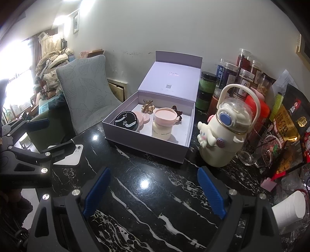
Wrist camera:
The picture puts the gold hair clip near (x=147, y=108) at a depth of 410mm.
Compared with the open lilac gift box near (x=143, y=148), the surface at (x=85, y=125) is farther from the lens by 455mm.
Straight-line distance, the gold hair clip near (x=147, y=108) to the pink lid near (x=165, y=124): 149mm.
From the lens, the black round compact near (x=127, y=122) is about 310mm away.
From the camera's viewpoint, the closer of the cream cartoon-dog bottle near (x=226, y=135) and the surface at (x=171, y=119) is the cream cartoon-dog bottle near (x=226, y=135).
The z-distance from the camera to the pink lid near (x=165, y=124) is 285mm.
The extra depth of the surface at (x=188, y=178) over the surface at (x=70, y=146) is 120mm.
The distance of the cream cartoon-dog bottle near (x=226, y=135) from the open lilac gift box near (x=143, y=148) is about 192mm.
